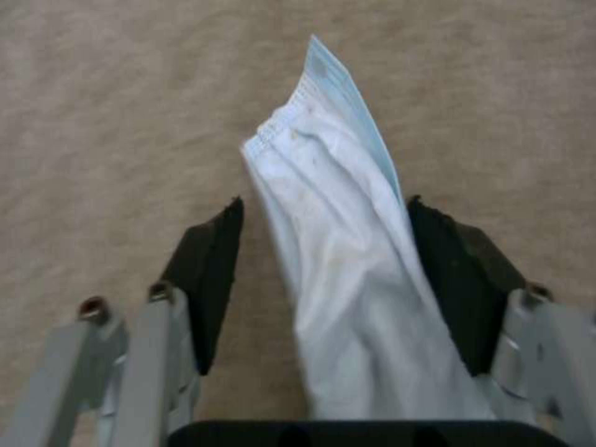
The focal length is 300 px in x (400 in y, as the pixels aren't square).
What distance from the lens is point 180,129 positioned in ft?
0.503

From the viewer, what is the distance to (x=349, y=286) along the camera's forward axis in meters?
0.119

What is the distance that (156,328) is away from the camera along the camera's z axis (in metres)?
0.070

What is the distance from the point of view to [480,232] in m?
0.100

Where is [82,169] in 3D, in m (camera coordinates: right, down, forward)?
(-0.113, -0.021, 0.156)

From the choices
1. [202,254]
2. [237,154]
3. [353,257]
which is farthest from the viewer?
[237,154]

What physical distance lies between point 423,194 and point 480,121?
0.121 ft

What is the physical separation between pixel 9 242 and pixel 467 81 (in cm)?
23.3

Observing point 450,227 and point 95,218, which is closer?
point 450,227

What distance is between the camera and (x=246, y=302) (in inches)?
5.43

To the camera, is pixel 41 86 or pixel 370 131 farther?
pixel 41 86

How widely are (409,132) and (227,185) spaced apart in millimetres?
88

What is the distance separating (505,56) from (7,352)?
25.6 cm

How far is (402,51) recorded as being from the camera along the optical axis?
14.8 cm

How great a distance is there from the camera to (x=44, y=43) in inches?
6.86

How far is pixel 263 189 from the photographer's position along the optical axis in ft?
0.444

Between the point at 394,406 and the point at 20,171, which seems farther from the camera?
the point at 20,171

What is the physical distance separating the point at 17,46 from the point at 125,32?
6.7 cm

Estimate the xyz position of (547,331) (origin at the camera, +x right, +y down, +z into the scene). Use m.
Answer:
(0.058, 0.019, 0.071)

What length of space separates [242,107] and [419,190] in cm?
9.0

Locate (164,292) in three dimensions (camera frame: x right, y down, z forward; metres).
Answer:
(-0.036, 0.014, 0.081)

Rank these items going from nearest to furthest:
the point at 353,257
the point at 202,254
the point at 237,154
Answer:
the point at 202,254, the point at 353,257, the point at 237,154

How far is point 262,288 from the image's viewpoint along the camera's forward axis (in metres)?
0.138
